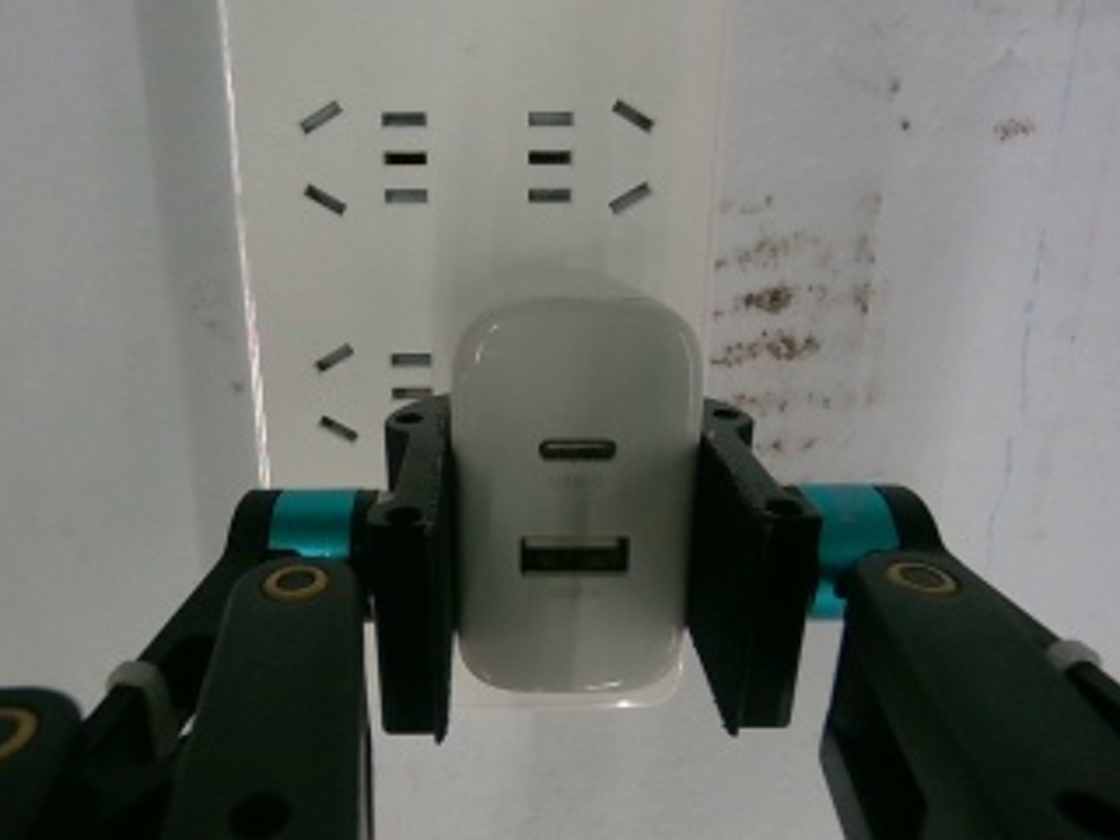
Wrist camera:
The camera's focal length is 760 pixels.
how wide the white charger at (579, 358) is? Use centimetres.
Around 2.9 centimeters.
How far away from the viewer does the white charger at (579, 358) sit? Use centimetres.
Around 9.1 centimeters.
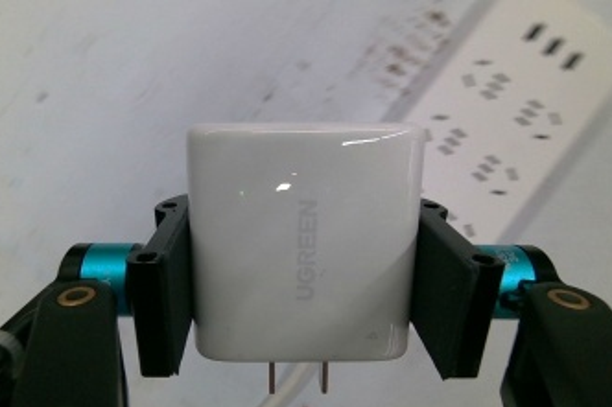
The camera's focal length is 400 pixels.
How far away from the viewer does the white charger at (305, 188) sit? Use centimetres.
Around 8.6 centimeters.
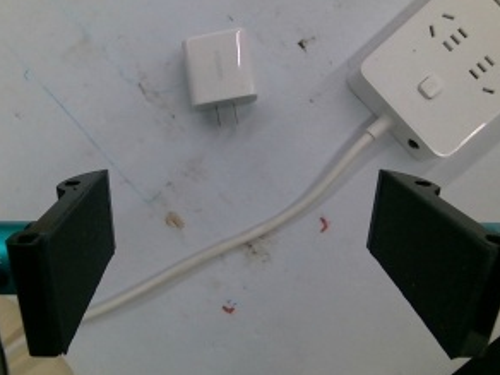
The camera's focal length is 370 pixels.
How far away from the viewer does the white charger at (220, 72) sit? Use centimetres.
Around 25.5 centimeters.
